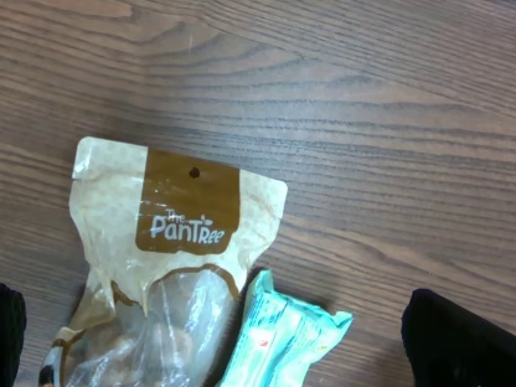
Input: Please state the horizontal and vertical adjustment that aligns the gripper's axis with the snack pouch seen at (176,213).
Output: It's 20 mm left and 66 mm down.
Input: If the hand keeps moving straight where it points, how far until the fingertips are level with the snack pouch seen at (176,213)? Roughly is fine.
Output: Around 142 mm to go.
